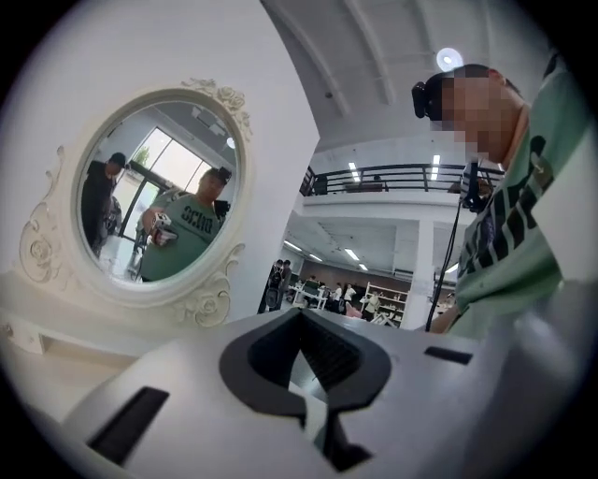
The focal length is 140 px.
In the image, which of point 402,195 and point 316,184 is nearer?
point 402,195

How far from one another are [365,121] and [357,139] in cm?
59.7

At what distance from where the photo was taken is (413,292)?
1568mm

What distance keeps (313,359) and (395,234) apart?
3.302 metres

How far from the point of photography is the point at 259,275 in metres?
0.597

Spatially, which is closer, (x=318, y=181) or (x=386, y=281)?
(x=318, y=181)

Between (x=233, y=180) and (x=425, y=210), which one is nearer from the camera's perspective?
(x=233, y=180)

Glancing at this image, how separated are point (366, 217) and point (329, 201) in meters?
0.861

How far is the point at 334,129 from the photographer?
11.345ft

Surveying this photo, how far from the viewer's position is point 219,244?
41.5 cm

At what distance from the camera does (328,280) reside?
18.354 feet

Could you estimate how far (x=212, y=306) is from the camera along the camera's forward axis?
0.396 m

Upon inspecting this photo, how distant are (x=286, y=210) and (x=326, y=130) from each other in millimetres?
4281

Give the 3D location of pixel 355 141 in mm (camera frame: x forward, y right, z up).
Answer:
(3498, 1665, 2831)

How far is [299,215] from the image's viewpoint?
324.3cm

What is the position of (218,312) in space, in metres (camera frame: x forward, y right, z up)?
(0.413, -0.276, -0.256)

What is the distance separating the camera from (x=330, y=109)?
3008mm
